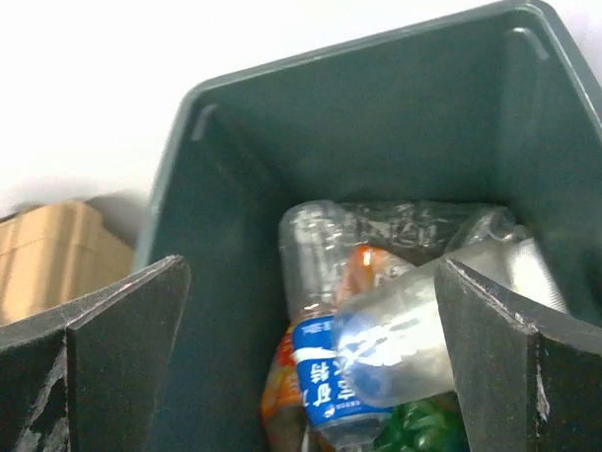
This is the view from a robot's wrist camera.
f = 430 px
Gripper aimed at the bin near column 450, row 111, within 50 millimetres? Return a boolean.
false

Tell the distance of the fingers tips to the bottle near column 319, row 244. Roughly is fine. Say it as you would aloud.
two hundred thirteen millimetres

